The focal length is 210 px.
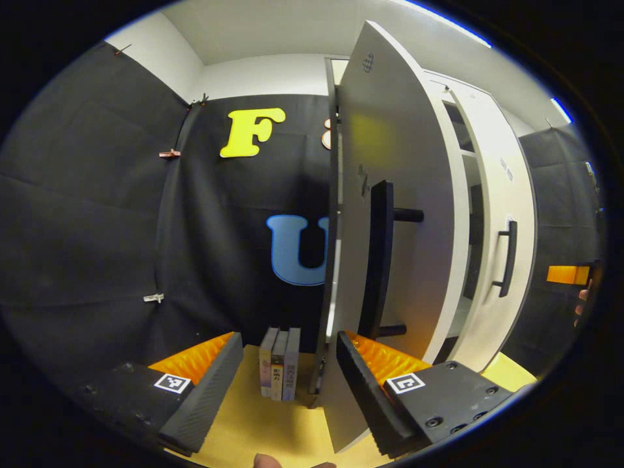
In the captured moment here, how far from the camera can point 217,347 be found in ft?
0.343

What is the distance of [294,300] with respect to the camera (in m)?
0.847

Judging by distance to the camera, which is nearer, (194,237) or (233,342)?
(233,342)

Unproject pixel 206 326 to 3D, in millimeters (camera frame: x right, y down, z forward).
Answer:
(-485, 497, 794)

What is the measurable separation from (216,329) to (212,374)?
3.064 feet

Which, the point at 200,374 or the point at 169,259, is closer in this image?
the point at 200,374

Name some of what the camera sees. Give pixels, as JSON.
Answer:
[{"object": "yellow wooden table", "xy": [259, 422]}]

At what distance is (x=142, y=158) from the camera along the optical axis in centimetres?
57.4

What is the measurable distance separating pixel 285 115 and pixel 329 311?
103.5 centimetres

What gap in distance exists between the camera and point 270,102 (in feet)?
3.008

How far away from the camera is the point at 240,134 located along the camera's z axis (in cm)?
87.3

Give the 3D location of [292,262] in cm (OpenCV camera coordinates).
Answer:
(-7.9, 13.5, 86.0)

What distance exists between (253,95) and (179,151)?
0.575m

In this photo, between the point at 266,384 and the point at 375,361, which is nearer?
the point at 375,361

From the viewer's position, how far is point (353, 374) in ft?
0.297

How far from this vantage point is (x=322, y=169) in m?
0.887

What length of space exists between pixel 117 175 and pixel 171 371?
79.7cm

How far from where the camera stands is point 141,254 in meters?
0.613
